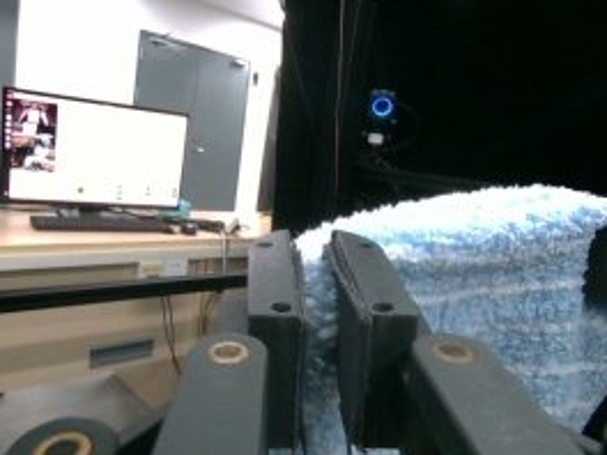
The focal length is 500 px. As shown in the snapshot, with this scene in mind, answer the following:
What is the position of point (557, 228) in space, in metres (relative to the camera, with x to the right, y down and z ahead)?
(0.073, 0.001, 0.151)

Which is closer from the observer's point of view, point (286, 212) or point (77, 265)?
point (77, 265)

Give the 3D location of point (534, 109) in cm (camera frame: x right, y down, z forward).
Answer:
(54.2, -27.9, 123.9)

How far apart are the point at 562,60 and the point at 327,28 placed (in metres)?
0.59

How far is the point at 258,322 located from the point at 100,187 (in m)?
1.74

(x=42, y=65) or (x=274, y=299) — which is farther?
(x=42, y=65)

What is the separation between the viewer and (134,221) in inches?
66.32

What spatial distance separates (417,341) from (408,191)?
55.43 inches

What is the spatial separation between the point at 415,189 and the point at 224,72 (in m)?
3.88

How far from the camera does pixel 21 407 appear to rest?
172.7 cm

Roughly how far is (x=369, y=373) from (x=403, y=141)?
57.97 inches

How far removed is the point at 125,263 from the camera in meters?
1.41

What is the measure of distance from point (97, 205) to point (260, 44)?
3.82 metres

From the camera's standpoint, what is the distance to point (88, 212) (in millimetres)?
1674

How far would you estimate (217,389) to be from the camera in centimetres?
6.3

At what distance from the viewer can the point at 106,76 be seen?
391.6 centimetres

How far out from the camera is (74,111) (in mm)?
1568

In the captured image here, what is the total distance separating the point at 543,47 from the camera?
3.989 feet

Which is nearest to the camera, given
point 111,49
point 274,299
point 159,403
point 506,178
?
point 274,299

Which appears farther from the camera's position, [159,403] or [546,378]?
[159,403]

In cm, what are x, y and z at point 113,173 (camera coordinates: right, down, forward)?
(-66.2, -18.8, 169.3)

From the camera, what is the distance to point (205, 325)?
169.2 centimetres

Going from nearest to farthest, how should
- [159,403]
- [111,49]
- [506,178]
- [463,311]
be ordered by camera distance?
1. [463,311]
2. [506,178]
3. [159,403]
4. [111,49]
